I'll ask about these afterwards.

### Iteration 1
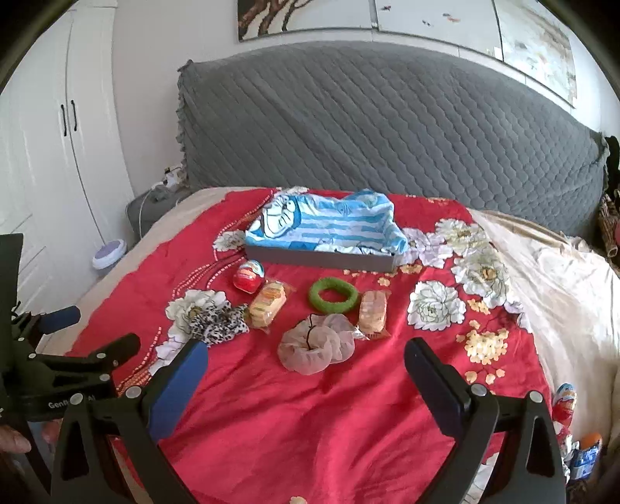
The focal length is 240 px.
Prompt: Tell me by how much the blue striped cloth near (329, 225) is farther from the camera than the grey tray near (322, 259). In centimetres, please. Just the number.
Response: 11.7

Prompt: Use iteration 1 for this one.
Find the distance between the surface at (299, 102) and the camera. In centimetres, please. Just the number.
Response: 68.8


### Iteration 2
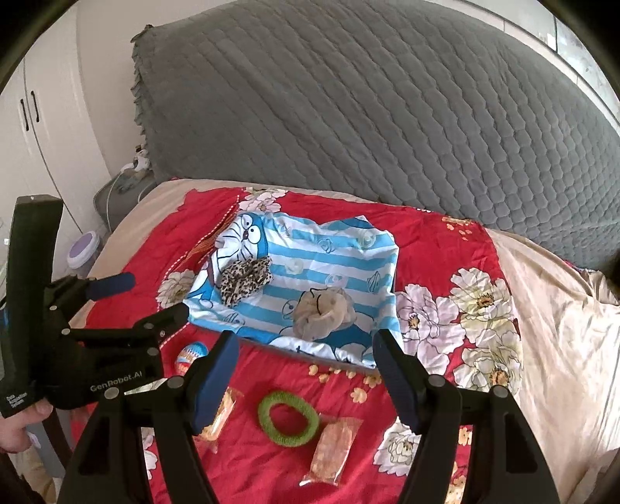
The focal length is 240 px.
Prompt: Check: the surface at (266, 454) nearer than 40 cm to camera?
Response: Yep

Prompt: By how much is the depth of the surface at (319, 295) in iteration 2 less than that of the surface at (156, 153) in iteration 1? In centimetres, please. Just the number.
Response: 77.7

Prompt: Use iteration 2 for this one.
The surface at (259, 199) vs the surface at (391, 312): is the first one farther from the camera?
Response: Yep

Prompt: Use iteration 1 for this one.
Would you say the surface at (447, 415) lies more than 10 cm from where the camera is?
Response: Nope

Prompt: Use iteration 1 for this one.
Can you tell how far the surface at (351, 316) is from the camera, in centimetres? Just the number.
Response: 35.3

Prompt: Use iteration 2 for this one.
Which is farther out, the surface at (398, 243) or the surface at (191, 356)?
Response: surface at (398, 243)

